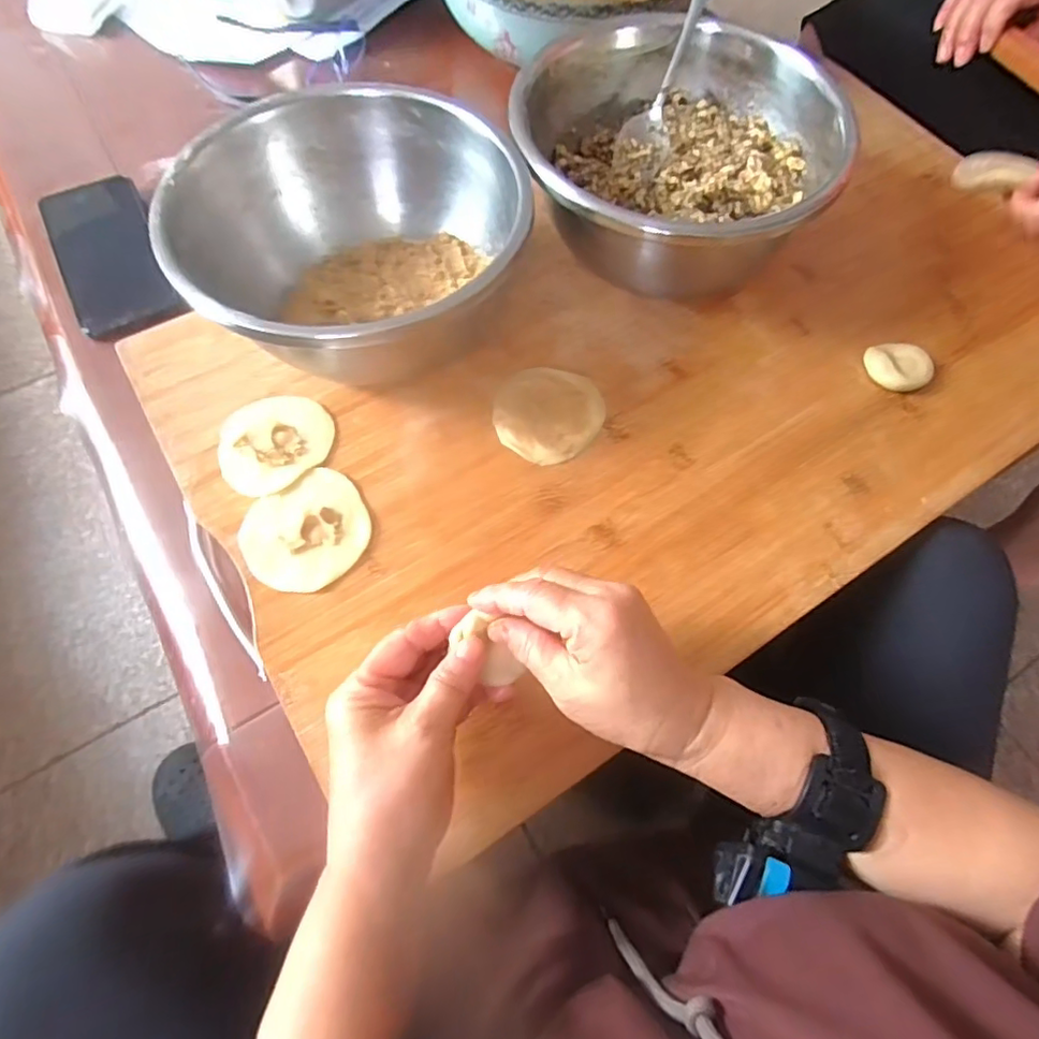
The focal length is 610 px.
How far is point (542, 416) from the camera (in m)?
0.439
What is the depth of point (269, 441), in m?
0.423
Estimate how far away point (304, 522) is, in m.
0.395
